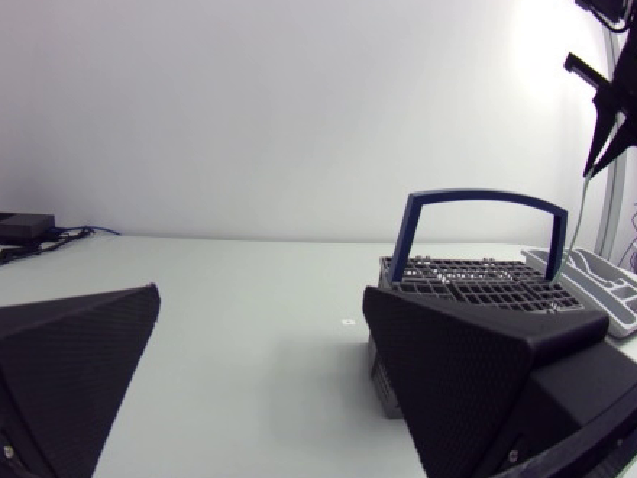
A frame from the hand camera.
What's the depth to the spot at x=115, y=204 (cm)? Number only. 71.1
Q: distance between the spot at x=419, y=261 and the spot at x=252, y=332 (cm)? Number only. 23.1
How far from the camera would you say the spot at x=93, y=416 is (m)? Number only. 0.057
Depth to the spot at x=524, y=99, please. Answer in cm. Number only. 82.7
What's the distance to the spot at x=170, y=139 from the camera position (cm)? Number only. 69.1
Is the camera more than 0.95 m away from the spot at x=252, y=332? nope
